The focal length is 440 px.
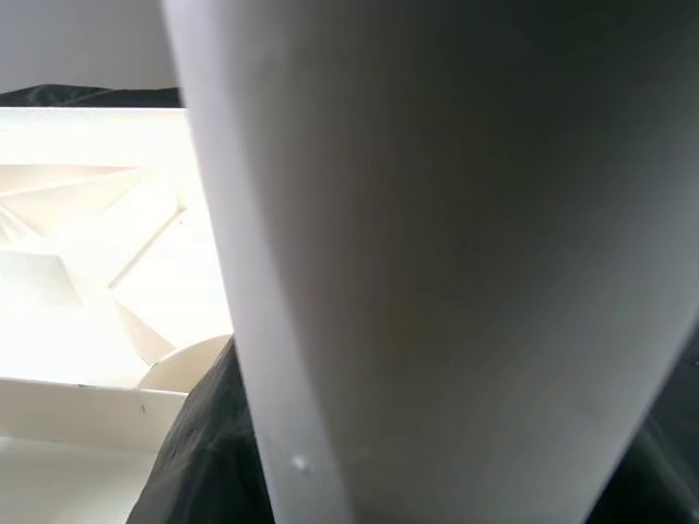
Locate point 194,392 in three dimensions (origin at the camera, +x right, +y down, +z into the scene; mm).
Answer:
(-25, 22, 70)

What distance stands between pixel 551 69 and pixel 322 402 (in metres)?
0.049

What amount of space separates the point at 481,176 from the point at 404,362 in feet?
0.083

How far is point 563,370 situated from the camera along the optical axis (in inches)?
2.22

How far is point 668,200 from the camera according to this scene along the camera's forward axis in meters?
0.050

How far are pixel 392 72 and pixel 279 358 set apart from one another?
1.58 inches

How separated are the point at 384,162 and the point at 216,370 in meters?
0.044

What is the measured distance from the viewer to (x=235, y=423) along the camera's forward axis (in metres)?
0.062

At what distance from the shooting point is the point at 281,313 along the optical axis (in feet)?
0.198

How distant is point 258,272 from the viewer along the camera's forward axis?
2.37 inches

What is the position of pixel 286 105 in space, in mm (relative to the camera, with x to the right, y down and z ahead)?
(-7, -17, 49)

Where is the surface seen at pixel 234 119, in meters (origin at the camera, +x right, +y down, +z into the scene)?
(-0.012, -0.015, 0.047)

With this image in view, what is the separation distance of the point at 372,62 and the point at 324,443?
0.051m

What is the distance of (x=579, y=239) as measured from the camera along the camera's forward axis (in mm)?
51

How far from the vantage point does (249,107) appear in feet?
0.151

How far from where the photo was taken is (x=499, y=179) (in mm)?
47

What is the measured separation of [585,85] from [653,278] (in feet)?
0.084

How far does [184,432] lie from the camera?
6.4cm
